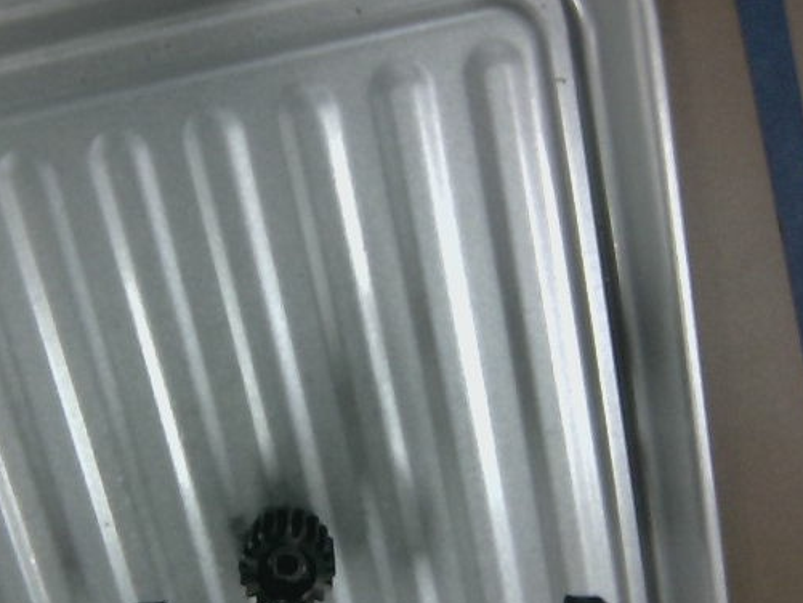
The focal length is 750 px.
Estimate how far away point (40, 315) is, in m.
0.162
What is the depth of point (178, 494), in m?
0.172
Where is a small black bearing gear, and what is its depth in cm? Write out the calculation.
Pixel: (289, 563)
Edges: (242, 551), (334, 571)
Apparent size = √((334 - 242)² + (571 - 551)²) = 94 px
Physical size ≈ 2.1 cm
Depth = focal length × physical size / apparent size = 750 × 2.1 / 94 = 16.8 cm
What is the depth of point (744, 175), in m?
0.162
